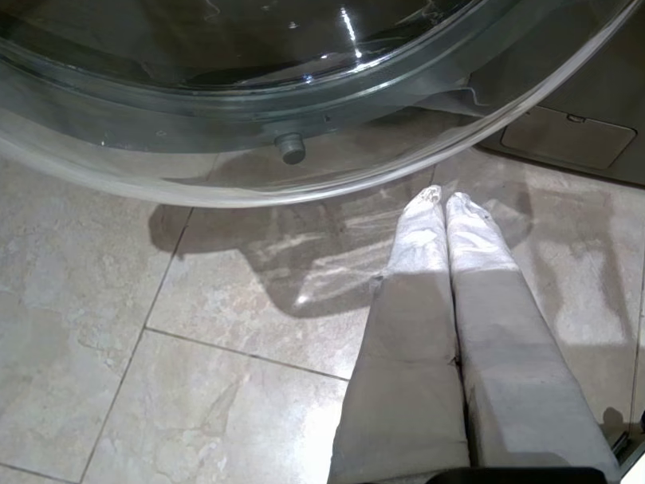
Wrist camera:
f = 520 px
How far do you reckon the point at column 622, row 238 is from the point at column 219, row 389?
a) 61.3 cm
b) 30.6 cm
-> a)
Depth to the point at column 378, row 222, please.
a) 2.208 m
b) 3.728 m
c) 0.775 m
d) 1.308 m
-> c)
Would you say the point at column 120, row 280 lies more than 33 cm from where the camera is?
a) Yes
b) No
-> a)
